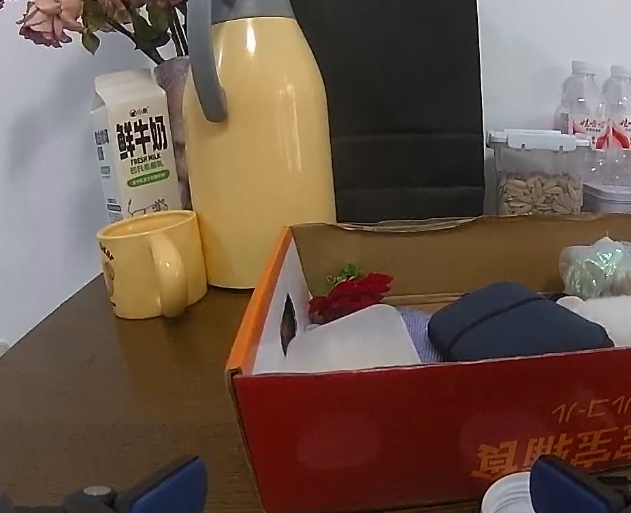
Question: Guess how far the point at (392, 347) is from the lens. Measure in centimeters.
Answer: Looks like 22.1 centimeters.

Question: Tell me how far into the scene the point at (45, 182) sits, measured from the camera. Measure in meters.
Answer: Around 0.740 meters.

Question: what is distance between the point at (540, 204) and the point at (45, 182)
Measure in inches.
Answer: Estimated: 28.5 inches.

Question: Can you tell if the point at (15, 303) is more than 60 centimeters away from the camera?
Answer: yes

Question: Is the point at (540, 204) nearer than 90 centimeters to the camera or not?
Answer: yes

